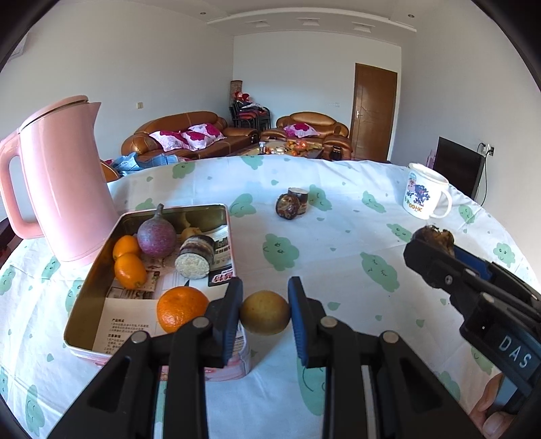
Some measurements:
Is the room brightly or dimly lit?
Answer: Brightly lit
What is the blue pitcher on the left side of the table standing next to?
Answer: The pitcher is pink, not blue, and it stands next to the tray holding fruit.
From the camera, how far is pixel (143, 82)? (in centimetres) Reply in plain English.
Answer: Estimated at 186.7 centimetres.
If you measured straight from the point at (265, 312) to pixel (208, 59) with a ruler, what would you get? (in centimetres) Reply in plain English.
Answer: Estimated: 431.3 centimetres.
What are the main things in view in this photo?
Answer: A pink pitcher, a tray of fruit, a mug and black gripper parts are seen at a patterned tablecloth, with sofas, a door and a dark screen behind.
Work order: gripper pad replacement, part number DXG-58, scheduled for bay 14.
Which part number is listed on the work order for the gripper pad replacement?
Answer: DXG-58
